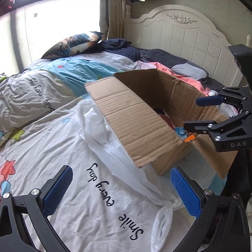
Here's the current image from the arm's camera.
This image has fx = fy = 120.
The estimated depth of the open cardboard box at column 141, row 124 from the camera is 18 cm.
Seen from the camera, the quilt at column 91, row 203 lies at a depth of 21 cm.
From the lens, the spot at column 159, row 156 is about 14 cm away.
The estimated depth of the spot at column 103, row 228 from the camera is 18 cm.
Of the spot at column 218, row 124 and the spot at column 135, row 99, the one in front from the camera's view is the spot at column 218, row 124.
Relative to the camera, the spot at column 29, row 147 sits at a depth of 29 cm.
